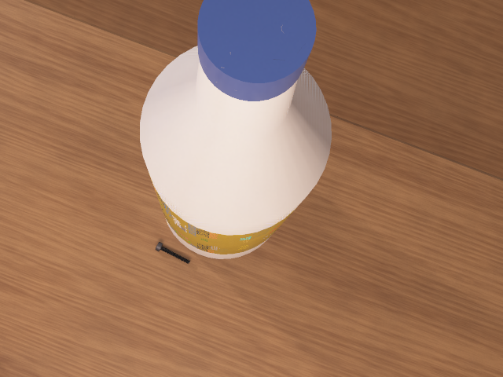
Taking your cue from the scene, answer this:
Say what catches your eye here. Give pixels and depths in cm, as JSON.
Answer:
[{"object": "bolt", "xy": [171, 253], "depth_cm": 48.5}]

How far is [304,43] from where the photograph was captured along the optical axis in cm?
19.9

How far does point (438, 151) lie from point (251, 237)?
1160mm

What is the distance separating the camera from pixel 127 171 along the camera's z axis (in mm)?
495

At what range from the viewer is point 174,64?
0.31 metres

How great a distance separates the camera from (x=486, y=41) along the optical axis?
1509 millimetres

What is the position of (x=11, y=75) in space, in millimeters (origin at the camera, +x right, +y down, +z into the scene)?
(-152, -72, 500)

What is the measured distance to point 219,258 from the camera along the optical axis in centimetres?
48.7

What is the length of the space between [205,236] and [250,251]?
0.12 meters

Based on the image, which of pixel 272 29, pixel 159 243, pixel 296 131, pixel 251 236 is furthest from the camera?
pixel 159 243

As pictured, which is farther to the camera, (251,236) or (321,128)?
(251,236)

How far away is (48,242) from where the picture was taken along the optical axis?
0.48 metres

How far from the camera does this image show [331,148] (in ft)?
1.66

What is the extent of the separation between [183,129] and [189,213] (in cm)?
4.4

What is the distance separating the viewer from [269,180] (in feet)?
0.93

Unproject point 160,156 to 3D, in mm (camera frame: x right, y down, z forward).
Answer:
(-34, -12, 295)

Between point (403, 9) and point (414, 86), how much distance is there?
0.15 m

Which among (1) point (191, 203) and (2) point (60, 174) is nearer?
(1) point (191, 203)
